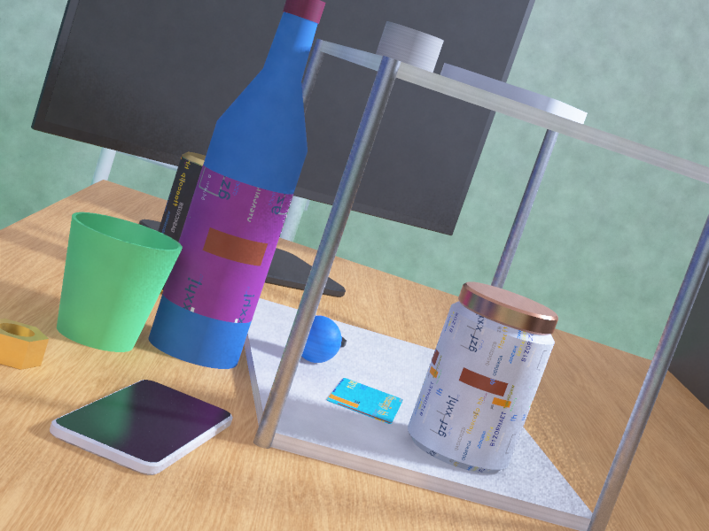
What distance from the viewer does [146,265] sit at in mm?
904

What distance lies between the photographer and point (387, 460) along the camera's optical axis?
0.853 m

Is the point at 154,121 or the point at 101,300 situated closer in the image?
the point at 101,300

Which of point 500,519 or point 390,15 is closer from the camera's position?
point 500,519

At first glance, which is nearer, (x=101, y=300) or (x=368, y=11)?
(x=101, y=300)

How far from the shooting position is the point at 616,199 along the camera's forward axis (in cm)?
399.5

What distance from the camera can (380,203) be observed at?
1511 millimetres

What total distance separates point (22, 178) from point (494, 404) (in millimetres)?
3163

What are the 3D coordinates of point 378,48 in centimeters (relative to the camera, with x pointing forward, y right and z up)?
(104.9, 2.1, 18.8)

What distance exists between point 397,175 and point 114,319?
0.660 meters

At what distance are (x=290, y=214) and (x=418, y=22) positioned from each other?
0.973 meters

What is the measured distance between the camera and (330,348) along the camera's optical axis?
103.2 centimetres

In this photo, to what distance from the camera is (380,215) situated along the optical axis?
1518 millimetres

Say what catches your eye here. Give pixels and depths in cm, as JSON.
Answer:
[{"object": "cup", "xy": [112, 280], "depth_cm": 90.0}, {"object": "ball", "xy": [322, 341], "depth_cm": 102.8}]

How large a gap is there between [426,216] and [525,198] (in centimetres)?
32.4

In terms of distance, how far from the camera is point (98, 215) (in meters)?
0.959

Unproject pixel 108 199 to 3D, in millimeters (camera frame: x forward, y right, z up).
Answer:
(1554, -314, 84)

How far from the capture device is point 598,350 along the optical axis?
1678 mm
